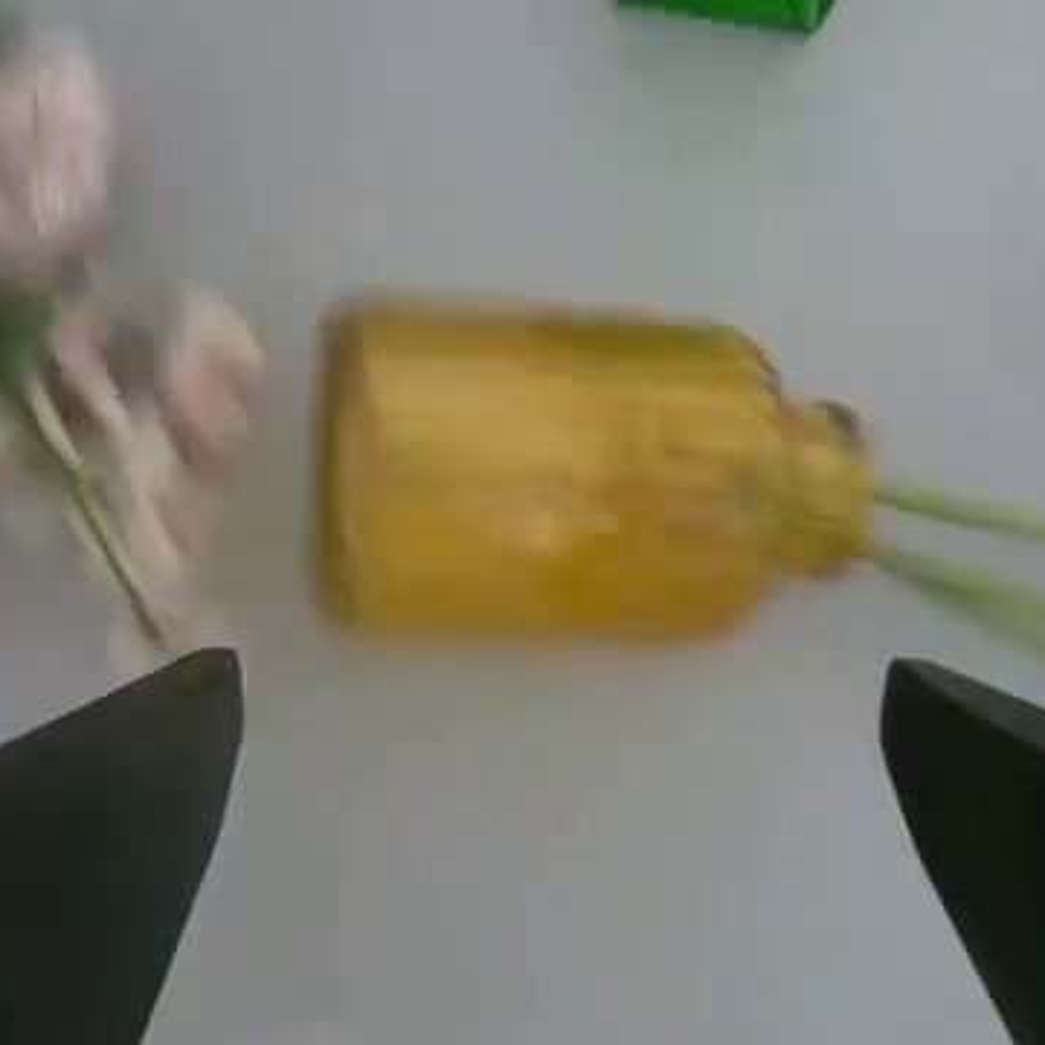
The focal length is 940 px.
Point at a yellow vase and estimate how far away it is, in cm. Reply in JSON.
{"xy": [564, 474], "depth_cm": 14.8}
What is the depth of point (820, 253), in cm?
21.9
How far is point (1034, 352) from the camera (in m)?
0.224
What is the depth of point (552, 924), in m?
0.190
